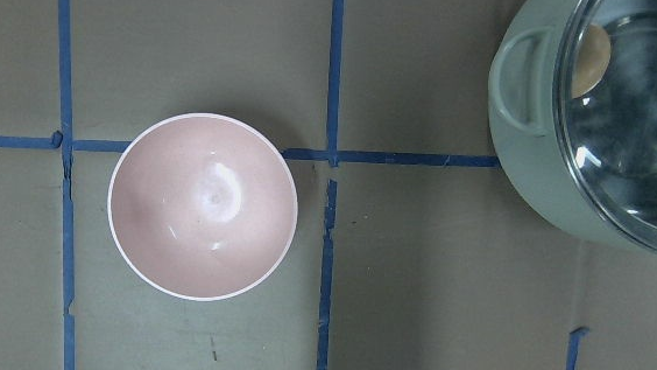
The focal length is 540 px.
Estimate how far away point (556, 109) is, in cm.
35.2
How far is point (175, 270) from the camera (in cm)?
46.1
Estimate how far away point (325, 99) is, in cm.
48.1
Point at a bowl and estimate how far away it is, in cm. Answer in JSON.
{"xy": [204, 208], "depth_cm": 48.8}
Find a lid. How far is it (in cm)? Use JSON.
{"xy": [610, 62], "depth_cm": 44.2}
